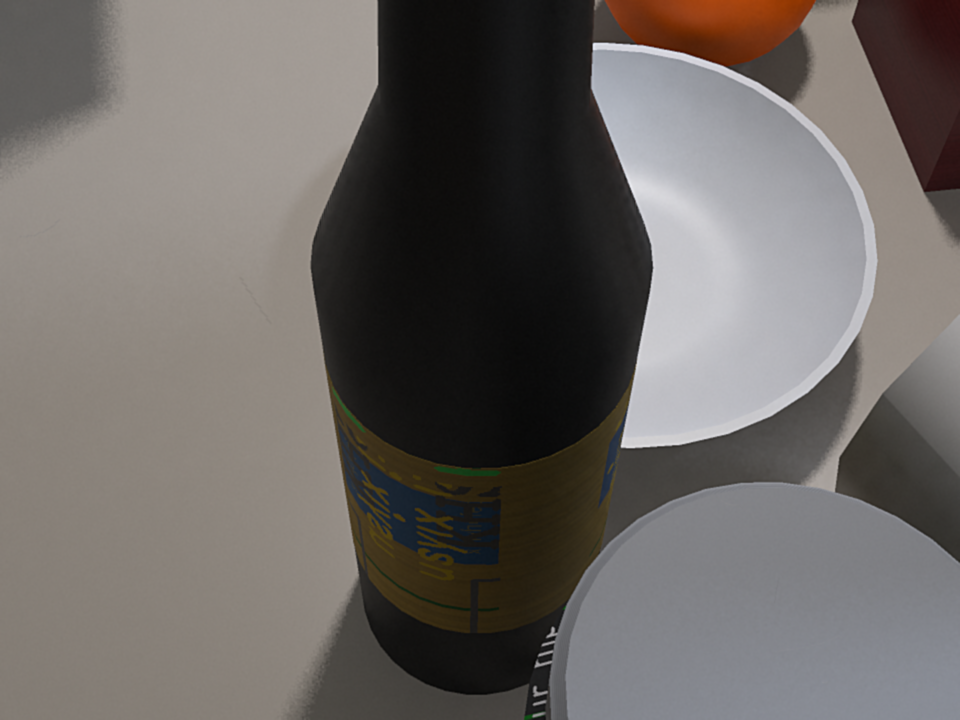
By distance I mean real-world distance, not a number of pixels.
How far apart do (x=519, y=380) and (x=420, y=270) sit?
25 mm

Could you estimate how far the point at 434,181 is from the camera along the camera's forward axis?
192mm

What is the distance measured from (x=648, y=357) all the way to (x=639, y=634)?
209 mm

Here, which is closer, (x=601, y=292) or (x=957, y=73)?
(x=601, y=292)

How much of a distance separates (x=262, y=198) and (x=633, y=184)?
0.387ft

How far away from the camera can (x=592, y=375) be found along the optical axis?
0.22m

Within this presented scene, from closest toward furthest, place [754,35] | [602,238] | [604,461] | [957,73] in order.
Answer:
[602,238], [604,461], [957,73], [754,35]

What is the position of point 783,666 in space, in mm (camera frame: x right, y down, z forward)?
(40, 41, 175)

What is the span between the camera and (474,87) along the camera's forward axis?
0.18m

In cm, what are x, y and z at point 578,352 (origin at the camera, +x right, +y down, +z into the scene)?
(1.6, -0.1, 21.4)

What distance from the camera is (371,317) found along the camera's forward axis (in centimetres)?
21.2

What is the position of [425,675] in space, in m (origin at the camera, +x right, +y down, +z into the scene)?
(-0.013, 0.078, 0.325)

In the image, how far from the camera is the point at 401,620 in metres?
0.30

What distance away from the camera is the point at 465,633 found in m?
0.30

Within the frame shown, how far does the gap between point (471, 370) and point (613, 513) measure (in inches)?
6.16

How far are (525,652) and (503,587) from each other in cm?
4.2

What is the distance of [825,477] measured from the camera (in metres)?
0.36

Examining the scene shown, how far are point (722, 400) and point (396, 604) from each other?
0.12 metres

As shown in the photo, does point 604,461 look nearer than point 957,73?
Yes

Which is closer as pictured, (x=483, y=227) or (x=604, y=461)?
(x=483, y=227)

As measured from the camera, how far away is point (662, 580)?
0.18 m

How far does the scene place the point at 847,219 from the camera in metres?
0.38

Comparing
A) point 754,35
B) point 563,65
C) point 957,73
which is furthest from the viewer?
point 754,35
